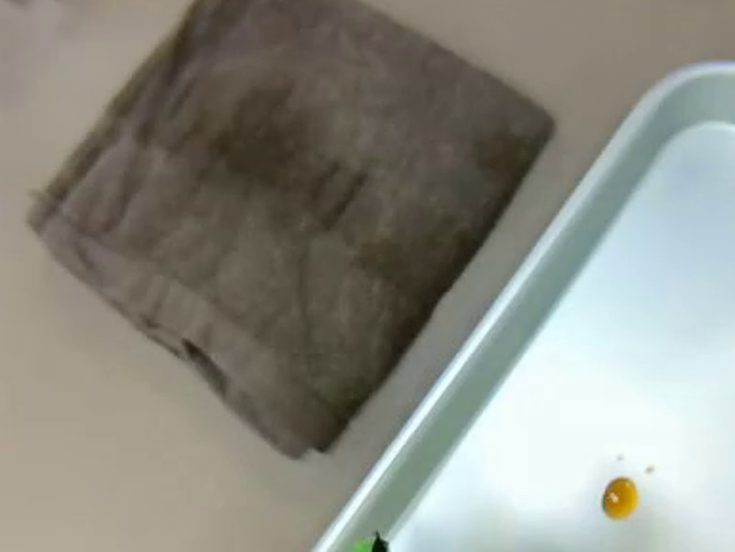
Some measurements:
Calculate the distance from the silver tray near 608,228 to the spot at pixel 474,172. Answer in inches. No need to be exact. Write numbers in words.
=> Two inches
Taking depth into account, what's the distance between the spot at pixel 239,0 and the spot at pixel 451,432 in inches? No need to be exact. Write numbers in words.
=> Eight inches
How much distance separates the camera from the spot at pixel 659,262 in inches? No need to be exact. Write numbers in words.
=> Ten inches
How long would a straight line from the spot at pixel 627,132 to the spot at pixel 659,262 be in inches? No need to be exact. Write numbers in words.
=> Two inches
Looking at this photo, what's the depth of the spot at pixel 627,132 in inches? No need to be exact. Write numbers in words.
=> Nine inches
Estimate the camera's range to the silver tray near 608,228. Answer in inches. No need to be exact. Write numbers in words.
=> Ten inches
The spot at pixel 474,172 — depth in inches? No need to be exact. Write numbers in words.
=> Ten inches
